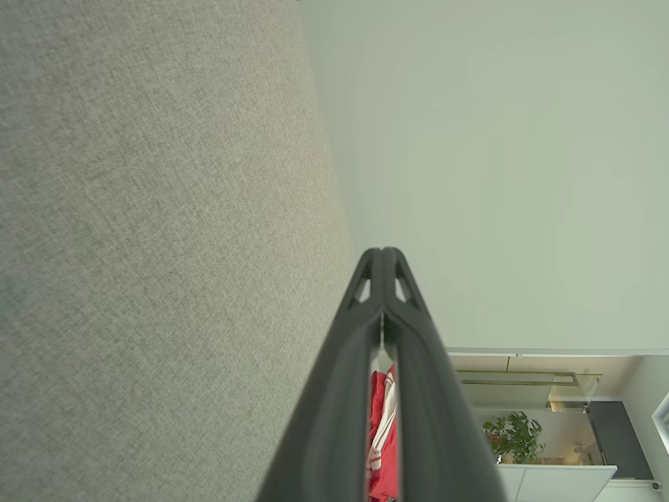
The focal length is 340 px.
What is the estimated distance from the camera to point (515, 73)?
560 mm

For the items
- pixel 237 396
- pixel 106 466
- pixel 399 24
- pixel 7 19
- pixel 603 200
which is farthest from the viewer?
pixel 603 200

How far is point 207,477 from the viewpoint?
0.187 meters

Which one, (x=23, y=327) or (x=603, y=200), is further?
(x=603, y=200)

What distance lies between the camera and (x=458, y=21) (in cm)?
54.5

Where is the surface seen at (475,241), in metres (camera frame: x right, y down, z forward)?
(0.329, -0.022, 0.756)

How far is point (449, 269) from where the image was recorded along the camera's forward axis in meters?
0.815

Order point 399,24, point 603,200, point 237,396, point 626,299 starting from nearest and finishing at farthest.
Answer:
point 237,396
point 399,24
point 603,200
point 626,299

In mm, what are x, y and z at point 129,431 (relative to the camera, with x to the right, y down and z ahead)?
(-84, 75, 148)

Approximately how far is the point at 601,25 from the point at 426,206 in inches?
17.21

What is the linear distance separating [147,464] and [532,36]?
721 mm

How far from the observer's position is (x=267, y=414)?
237 millimetres

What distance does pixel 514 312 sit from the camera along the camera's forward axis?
83.0cm

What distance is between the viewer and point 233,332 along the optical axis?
21.0 cm

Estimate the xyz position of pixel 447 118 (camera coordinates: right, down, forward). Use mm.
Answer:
(222, -259, 636)

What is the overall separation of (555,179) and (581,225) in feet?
0.407

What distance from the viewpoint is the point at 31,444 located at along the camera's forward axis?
0.389 ft

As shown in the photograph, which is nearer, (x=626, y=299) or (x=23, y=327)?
(x=23, y=327)

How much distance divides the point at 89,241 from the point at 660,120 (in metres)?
0.811

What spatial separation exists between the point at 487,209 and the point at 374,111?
0.319 metres

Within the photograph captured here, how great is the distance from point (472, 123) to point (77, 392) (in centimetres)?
68.5

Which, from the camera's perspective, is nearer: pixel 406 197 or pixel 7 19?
pixel 7 19

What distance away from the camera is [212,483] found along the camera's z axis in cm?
19.1
